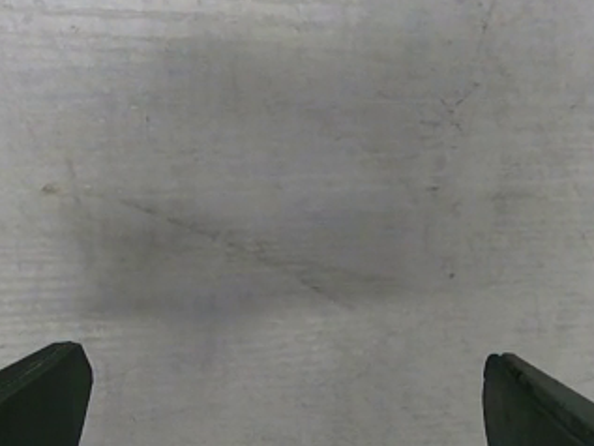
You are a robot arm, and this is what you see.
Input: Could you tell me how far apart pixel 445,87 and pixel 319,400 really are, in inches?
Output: 3.8 in
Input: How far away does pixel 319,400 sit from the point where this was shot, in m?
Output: 0.218 m
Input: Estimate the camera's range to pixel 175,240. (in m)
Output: 0.203 m
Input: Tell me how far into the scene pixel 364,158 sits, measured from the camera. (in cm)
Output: 20.4 cm
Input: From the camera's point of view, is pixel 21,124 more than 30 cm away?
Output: no
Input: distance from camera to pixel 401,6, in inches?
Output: 7.7 in
